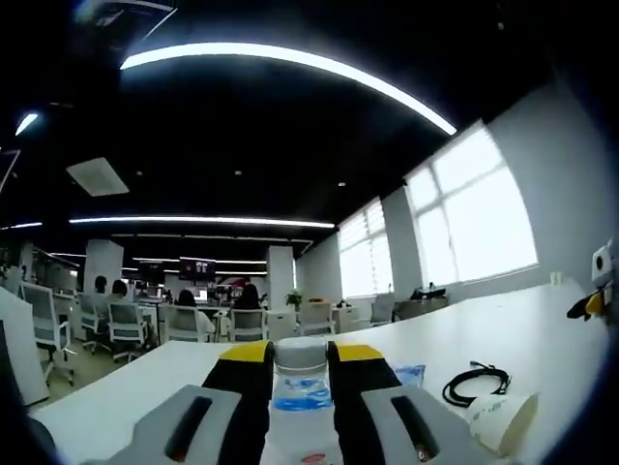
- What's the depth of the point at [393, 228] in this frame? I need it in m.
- That's 3.67 m.
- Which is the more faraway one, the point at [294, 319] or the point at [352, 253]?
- It's the point at [352, 253].
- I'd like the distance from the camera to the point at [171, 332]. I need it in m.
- Depth: 1.96 m.
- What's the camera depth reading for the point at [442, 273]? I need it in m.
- The depth is 2.59 m.
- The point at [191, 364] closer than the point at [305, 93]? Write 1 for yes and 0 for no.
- 1
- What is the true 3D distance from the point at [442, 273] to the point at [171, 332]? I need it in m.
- It comes to 3.84 m.
